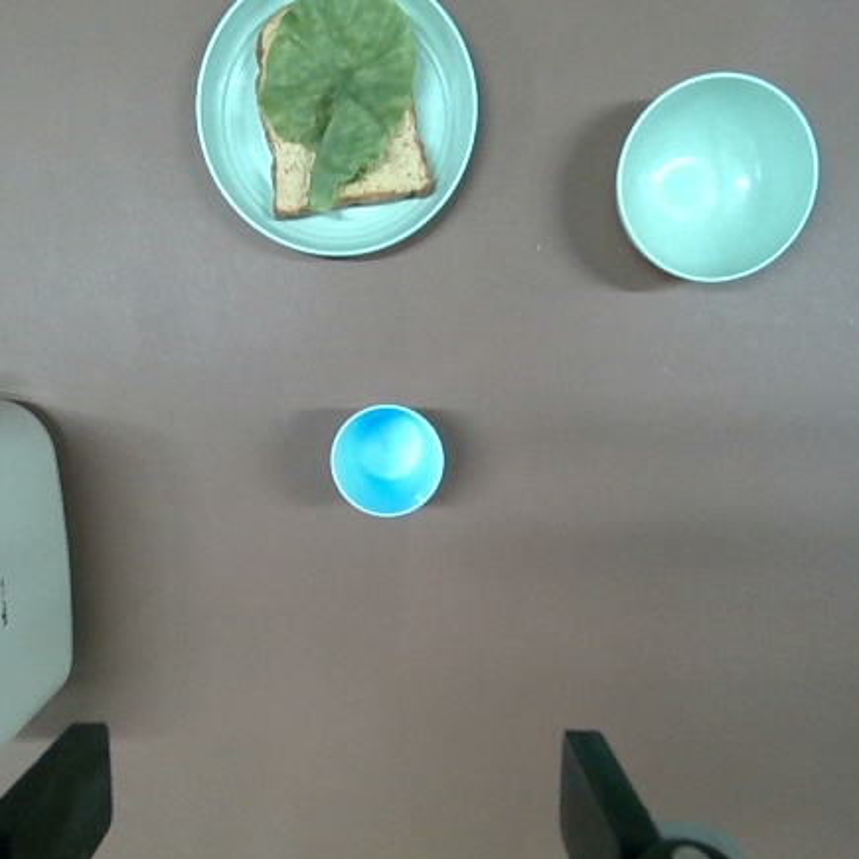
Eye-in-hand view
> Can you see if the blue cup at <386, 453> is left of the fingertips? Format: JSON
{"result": false}
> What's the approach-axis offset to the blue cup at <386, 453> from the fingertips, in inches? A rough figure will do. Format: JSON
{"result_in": 17}
